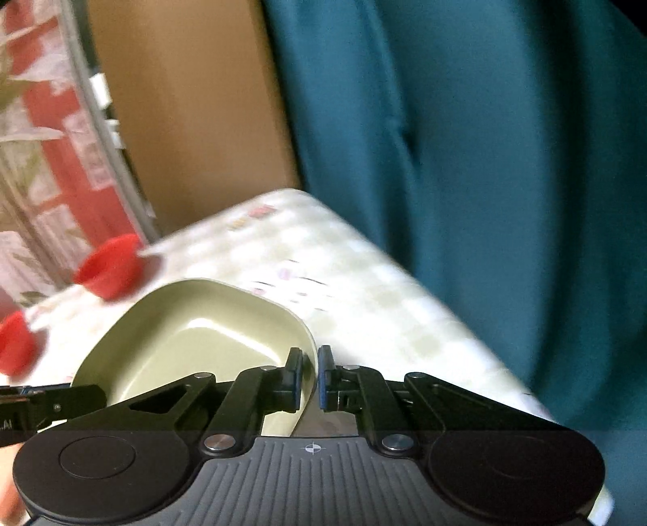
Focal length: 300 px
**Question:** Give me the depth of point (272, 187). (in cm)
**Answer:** Close to 53.9 cm.

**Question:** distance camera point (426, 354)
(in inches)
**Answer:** Point (426, 354) sits about 8.4 in away.

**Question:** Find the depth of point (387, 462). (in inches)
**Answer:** Close to 1.9 in.

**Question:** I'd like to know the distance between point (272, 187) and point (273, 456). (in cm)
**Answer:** Roughly 53.3 cm.

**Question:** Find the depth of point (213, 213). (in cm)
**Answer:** That's 54.2 cm.

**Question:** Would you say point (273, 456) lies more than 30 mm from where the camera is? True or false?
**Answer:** true

